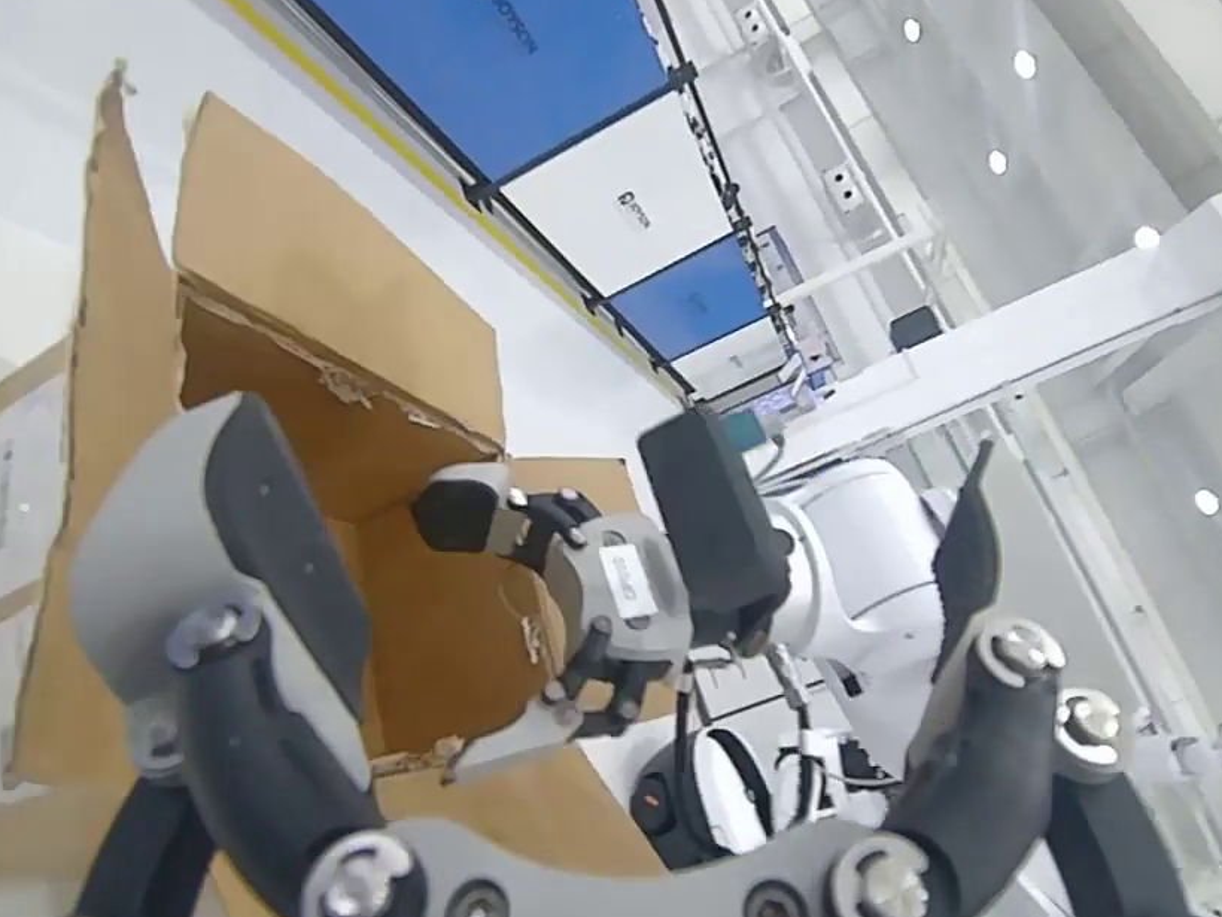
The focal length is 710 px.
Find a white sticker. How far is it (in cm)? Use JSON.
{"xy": [628, 576], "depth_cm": 31.3}
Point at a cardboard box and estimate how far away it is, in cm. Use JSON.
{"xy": [289, 297], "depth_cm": 40.5}
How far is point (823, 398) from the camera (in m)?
7.457
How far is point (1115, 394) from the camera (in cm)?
757.0
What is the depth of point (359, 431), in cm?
49.8
